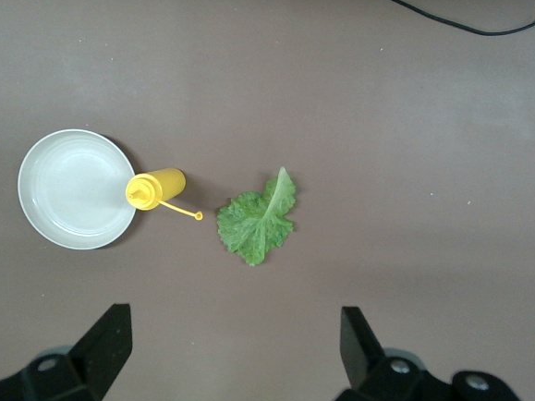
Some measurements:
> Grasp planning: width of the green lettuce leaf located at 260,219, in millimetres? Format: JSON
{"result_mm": 140}
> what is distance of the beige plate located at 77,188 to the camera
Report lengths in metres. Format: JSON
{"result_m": 0.598}
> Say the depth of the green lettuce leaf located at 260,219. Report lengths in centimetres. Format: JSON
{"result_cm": 58.7}
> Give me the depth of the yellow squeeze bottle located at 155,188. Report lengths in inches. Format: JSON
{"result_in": 17.9}
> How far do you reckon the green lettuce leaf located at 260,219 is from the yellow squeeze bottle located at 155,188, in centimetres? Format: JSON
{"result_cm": 19.4}
